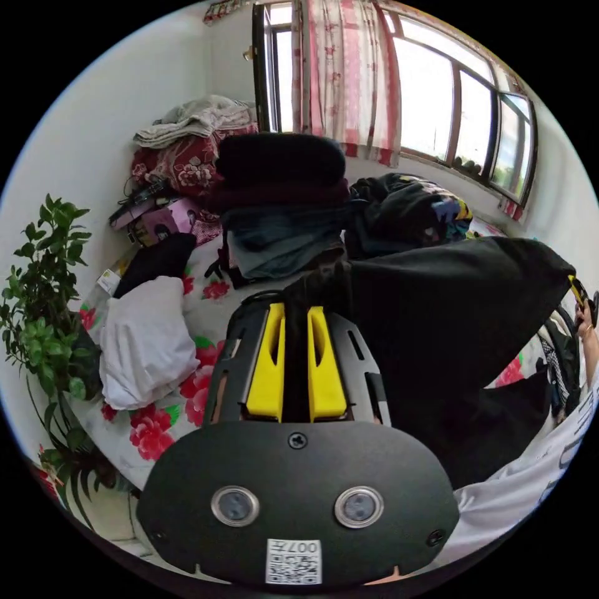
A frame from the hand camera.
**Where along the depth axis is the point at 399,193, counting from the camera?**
0.350 m or so.

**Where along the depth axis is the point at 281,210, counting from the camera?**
0.362 m or so.

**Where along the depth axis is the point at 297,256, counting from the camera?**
0.481 m or so.

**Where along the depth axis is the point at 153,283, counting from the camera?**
0.392 m or so.

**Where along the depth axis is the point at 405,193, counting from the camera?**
0.342 m or so.

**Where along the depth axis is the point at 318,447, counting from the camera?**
0.044 m or so.

